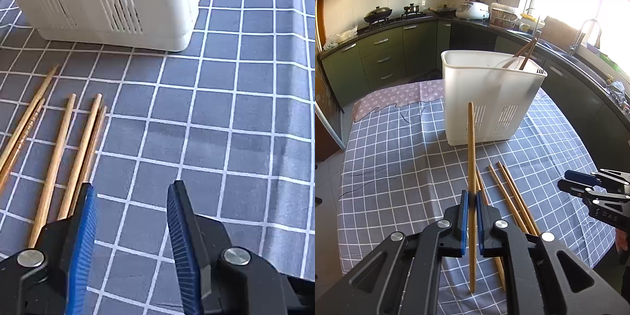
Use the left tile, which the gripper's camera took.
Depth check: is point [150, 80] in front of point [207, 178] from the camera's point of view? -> nope
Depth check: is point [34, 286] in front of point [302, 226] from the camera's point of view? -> yep
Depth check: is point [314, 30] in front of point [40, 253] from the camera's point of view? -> nope
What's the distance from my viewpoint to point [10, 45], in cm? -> ~27.7 cm
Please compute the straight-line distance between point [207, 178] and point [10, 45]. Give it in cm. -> ~21.7 cm
